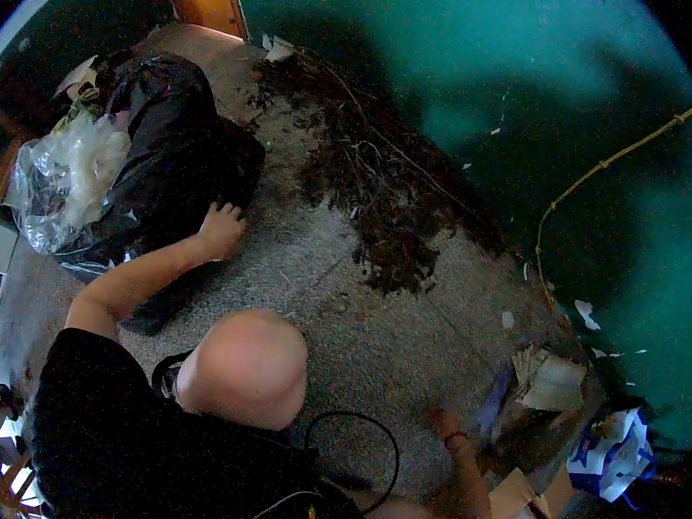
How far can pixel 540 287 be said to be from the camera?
0.621 m

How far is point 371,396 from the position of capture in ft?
1.833

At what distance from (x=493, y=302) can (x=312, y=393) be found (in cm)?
51.2

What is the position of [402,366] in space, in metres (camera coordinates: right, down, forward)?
(0.136, 0.249, 0.579)

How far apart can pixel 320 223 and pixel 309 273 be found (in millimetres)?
125

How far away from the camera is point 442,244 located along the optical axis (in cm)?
65.1

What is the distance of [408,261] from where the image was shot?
2.106ft

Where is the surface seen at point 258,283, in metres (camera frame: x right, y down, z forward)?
(-0.206, 0.056, 0.603)

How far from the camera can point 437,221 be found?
65.8 centimetres

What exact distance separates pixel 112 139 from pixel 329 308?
22.55 inches

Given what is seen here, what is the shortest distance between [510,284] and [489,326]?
13.5cm

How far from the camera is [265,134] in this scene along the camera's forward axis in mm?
697

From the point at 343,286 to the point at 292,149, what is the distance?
1.306 feet

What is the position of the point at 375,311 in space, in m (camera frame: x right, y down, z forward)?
(0.071, 0.121, 0.615)

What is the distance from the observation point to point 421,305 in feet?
2.048

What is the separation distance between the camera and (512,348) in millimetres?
577

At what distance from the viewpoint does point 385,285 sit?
2.049 ft
